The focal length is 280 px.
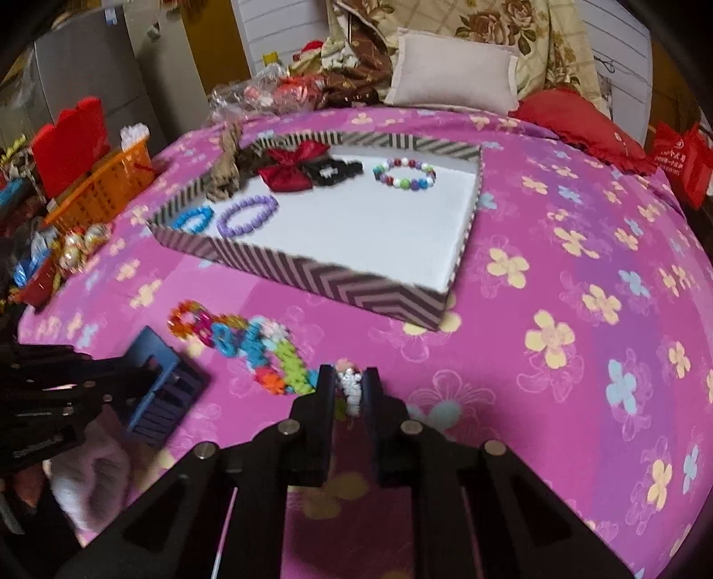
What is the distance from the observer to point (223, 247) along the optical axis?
0.656ft

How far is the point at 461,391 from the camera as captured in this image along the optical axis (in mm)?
134

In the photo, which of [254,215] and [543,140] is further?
[543,140]

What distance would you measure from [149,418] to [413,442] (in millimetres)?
148

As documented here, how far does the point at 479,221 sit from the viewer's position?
0.715ft

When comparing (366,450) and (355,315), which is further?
(355,315)

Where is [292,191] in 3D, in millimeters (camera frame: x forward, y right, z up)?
(288, -60, 128)

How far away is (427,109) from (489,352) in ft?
2.639

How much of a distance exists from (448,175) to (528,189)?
4.01 inches

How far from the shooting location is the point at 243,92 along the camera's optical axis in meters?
0.725

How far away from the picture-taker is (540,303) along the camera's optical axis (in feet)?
0.515

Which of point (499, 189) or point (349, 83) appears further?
point (349, 83)

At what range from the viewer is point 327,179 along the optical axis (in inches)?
10.96

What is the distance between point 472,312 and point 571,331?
0.078m

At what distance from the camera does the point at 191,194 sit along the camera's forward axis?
30.4 cm

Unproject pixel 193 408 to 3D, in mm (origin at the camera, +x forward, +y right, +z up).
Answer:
(149, -99, -68)

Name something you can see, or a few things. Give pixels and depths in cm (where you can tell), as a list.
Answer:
- bead chain (250, 343)
- striped tray (356, 285): 15.6 cm

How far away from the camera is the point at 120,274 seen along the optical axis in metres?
0.267
